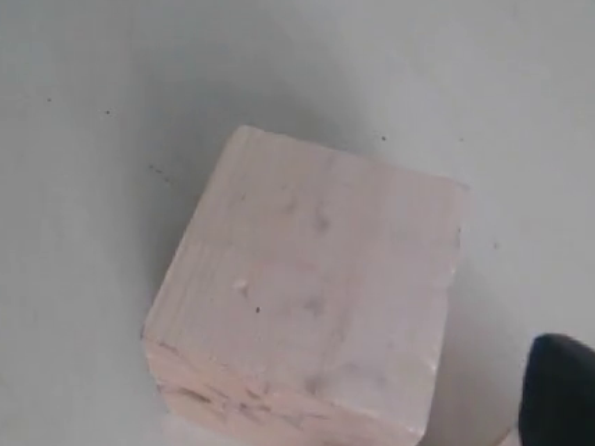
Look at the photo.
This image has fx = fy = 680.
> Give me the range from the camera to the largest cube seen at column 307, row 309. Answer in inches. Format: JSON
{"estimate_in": 7.1}
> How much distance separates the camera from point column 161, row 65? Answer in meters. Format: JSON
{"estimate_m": 0.333}
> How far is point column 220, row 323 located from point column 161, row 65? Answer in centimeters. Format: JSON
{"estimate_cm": 19.2}
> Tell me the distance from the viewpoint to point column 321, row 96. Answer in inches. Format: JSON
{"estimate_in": 12.9}
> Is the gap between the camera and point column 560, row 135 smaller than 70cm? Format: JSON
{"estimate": true}
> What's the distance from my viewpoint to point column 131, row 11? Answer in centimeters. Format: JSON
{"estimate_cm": 35.0}
